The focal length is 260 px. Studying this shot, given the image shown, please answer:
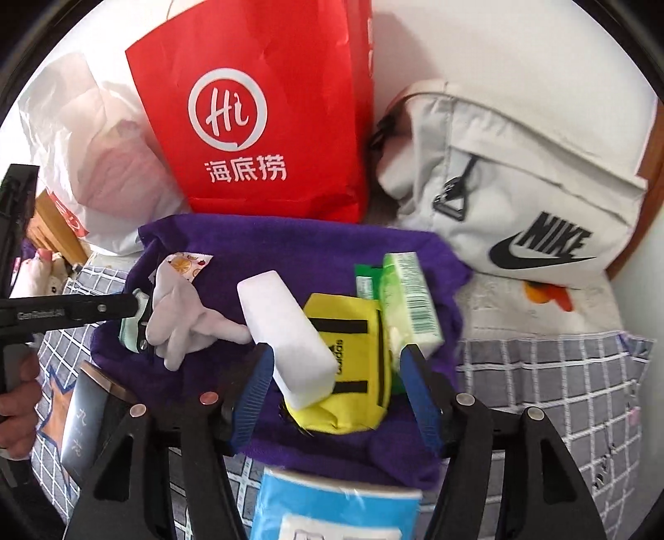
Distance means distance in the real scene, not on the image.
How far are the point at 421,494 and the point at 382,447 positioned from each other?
0.163 ft

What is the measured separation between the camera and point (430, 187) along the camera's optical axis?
0.215m

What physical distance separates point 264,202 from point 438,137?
185 mm

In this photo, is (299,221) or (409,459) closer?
(409,459)

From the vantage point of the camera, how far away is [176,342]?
0.596 ft

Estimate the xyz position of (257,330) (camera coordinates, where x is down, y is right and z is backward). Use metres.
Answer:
(0.029, -0.049, -0.148)

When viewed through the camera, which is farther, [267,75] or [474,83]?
[474,83]

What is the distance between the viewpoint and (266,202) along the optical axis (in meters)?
0.255

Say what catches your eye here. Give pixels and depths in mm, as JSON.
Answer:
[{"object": "red paper bag", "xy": [266, 108], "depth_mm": 169}, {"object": "green tissue pack", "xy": [411, 299], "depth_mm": 161}, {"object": "white sponge block", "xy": [286, 332], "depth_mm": 138}]

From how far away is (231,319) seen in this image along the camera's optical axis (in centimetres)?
22.5

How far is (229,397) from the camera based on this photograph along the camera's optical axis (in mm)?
72

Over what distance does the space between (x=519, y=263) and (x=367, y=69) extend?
0.792 ft

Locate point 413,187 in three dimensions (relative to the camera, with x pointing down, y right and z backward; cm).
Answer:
(-9.2, 7.4, -23.0)

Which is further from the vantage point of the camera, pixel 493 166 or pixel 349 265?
pixel 349 265

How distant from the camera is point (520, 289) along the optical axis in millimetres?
232

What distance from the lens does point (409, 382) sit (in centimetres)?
9.7

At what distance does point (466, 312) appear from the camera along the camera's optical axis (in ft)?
0.730

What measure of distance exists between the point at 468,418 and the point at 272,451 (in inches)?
4.98
